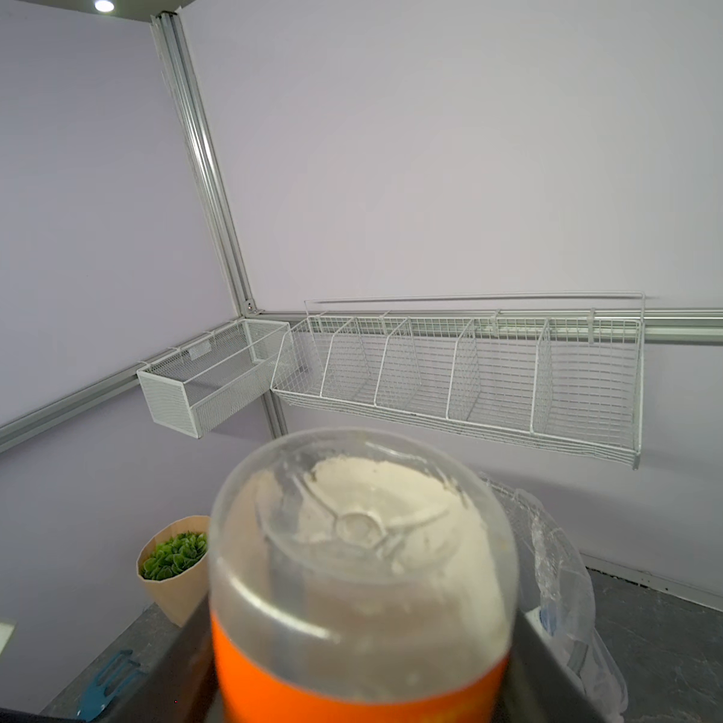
What lateral and vertical jog brings the TCP onto the line toward the bag-lined bin at column 564, row 595? Round it.
18 cm to the right and 24 cm down

